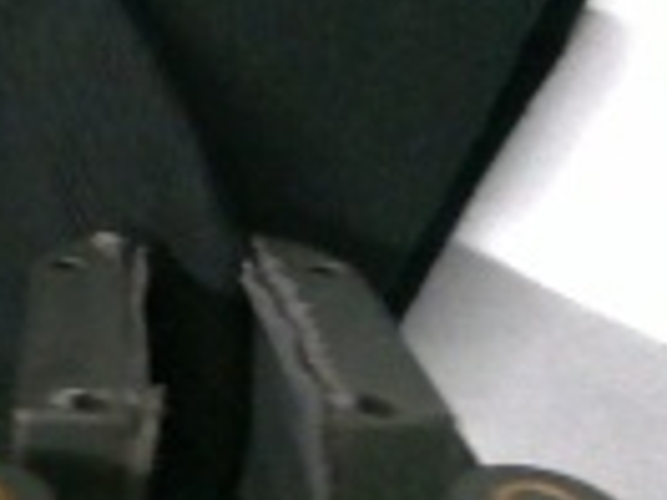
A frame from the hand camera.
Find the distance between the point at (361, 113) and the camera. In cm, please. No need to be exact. 12 cm.
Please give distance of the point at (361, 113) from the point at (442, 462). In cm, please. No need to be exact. 5 cm.
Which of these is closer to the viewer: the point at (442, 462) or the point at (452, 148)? The point at (442, 462).
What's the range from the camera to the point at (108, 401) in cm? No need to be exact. 7 cm.
